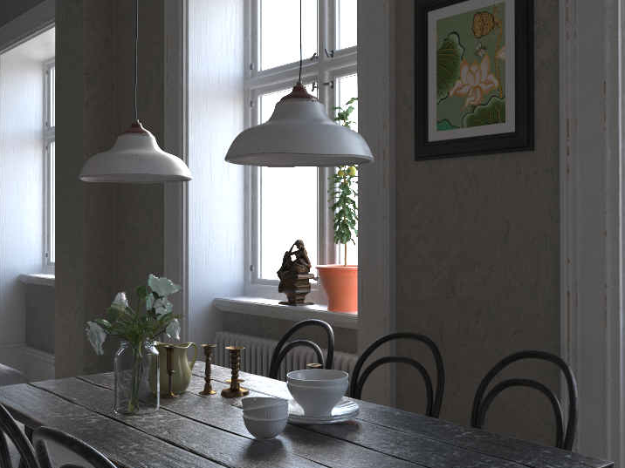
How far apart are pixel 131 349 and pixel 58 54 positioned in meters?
3.36

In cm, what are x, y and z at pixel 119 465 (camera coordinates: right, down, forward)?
(-46, 55, 184)

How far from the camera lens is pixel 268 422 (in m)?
2.00

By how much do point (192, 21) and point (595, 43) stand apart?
2488 millimetres

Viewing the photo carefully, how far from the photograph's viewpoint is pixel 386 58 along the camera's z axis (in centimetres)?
298

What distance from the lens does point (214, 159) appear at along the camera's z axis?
4294mm

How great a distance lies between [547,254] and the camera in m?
2.47

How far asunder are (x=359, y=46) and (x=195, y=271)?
1683mm

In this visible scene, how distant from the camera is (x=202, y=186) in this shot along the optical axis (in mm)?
4246

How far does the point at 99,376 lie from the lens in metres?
2.93

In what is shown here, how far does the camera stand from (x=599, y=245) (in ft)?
7.56

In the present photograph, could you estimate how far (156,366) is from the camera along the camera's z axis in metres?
2.34

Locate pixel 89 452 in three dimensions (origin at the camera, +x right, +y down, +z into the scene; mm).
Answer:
(-386, 379, 1352)

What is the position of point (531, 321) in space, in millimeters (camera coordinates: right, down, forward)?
(716, 286, 2524)

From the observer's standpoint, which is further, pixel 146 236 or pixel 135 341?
pixel 146 236

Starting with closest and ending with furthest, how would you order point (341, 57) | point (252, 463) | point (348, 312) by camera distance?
point (252, 463) < point (348, 312) < point (341, 57)

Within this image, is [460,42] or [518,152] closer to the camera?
[518,152]

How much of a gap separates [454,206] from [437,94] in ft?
1.37

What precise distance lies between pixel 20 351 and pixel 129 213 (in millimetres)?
2639

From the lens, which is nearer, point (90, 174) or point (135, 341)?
point (135, 341)

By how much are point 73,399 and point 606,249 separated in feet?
5.72

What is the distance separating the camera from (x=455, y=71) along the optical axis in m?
2.75

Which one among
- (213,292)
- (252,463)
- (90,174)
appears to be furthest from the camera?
(213,292)
